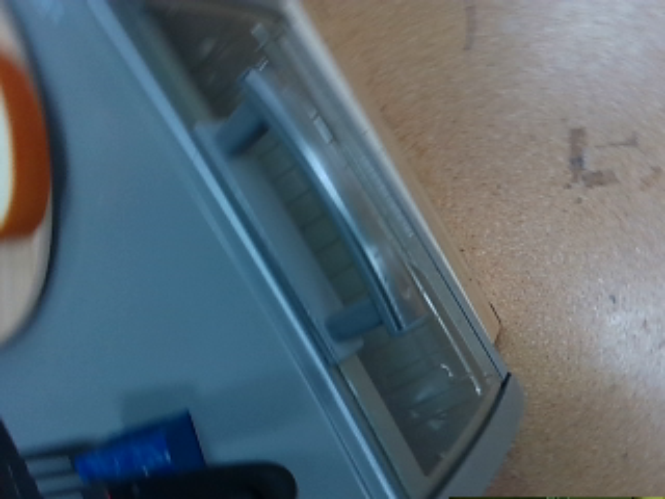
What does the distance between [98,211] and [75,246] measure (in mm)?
23

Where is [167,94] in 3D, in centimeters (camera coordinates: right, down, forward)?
(-8.2, -7.1, 29.7)

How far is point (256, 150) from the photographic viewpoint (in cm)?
30.7

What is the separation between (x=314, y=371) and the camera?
11.36 inches

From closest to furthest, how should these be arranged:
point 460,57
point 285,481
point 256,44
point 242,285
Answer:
point 285,481, point 242,285, point 256,44, point 460,57

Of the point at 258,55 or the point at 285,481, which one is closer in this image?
the point at 285,481

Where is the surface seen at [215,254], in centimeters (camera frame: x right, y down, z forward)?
(-6.0, 0.3, 29.6)

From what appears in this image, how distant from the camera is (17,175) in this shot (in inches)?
11.56

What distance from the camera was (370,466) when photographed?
28.5 centimetres

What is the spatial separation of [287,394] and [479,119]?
29.0cm

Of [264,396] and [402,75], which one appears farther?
[402,75]

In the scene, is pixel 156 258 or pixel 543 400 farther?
pixel 543 400

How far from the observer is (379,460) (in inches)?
11.27

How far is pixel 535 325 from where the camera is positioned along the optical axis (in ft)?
1.622

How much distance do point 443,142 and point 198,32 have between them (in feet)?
0.689

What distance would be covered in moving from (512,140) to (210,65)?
22.9 cm

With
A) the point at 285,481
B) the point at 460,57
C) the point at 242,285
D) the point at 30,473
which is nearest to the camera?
the point at 285,481

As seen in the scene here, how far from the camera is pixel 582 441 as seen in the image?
1.616ft

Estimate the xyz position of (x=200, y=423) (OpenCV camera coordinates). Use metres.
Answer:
(-0.069, 0.084, 0.308)

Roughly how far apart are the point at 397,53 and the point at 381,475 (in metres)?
0.338

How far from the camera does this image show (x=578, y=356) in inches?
19.16

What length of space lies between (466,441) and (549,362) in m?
0.184

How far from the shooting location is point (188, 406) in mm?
309
